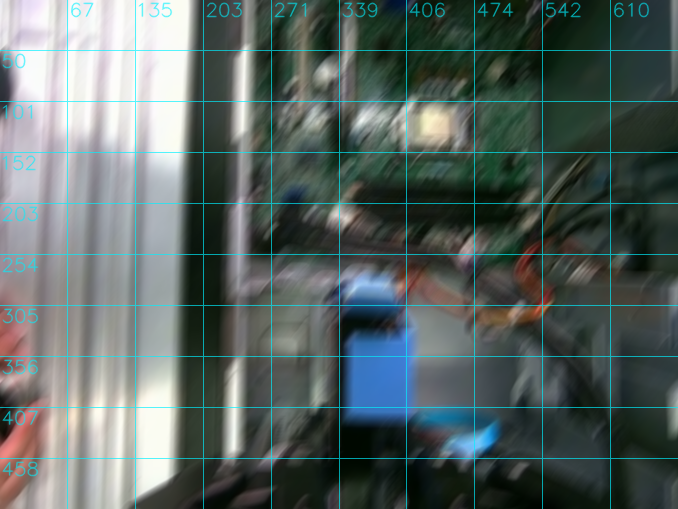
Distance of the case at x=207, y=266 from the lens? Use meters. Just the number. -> 0.192
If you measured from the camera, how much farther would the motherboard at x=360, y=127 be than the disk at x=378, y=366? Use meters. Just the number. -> 0.236
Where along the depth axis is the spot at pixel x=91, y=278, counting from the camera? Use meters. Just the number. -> 0.358
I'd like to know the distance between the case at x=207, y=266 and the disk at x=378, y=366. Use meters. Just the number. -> 0.104
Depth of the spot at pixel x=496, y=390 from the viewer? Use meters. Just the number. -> 0.373
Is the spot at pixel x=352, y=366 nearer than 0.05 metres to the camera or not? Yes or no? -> no
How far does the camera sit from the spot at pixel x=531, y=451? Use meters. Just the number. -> 0.334
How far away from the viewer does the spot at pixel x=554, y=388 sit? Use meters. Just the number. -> 0.316
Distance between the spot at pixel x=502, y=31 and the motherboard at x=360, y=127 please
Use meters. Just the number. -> 0.158
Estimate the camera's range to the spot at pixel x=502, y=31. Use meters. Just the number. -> 0.372
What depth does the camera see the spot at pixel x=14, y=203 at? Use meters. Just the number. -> 0.355
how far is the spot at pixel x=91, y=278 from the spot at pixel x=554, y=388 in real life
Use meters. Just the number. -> 0.388
